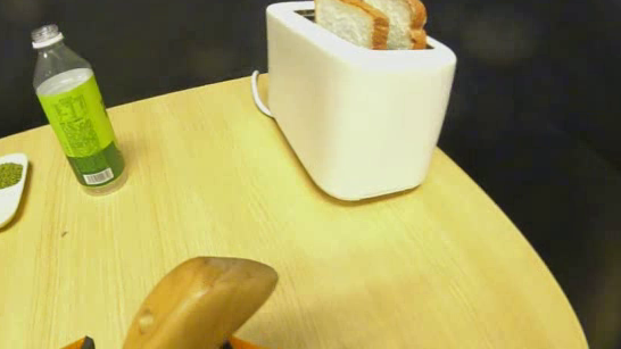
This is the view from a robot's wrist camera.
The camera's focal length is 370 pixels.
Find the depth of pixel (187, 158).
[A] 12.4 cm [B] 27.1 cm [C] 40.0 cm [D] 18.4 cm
C
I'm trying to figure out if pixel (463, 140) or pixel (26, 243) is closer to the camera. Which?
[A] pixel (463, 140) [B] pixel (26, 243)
B
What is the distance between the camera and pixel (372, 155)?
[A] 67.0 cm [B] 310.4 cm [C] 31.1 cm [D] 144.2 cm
C
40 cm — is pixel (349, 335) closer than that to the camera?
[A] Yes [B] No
A
